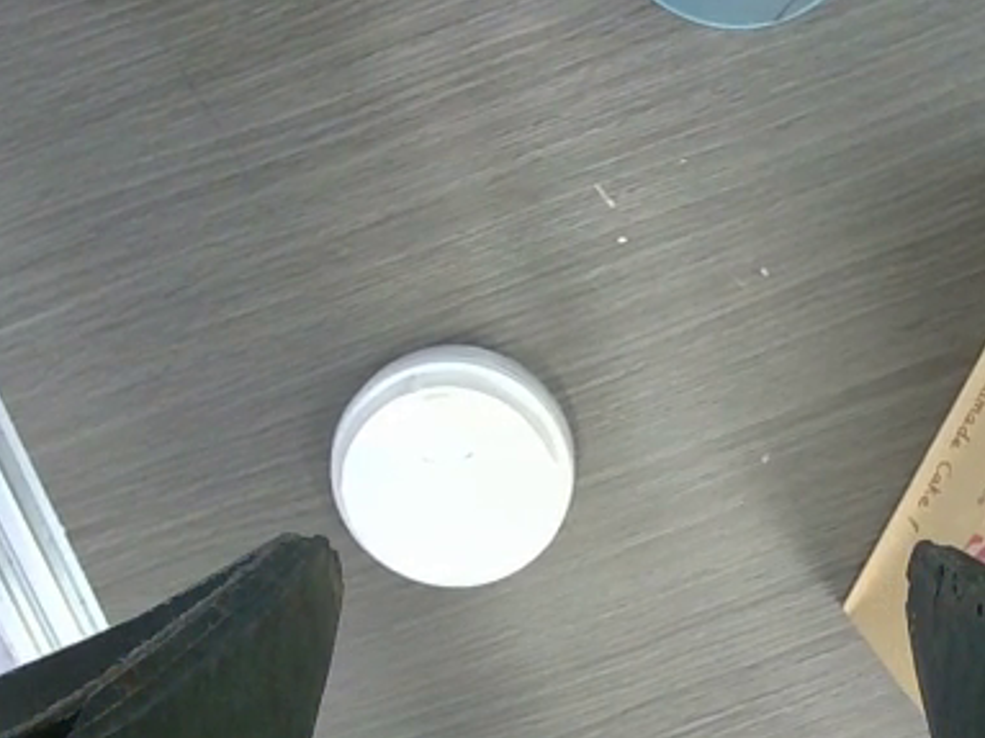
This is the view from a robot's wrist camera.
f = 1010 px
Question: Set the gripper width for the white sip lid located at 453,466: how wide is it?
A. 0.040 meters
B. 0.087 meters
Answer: B. 0.087 meters

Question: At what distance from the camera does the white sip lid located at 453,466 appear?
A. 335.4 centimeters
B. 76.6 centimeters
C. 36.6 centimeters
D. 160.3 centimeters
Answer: C. 36.6 centimeters

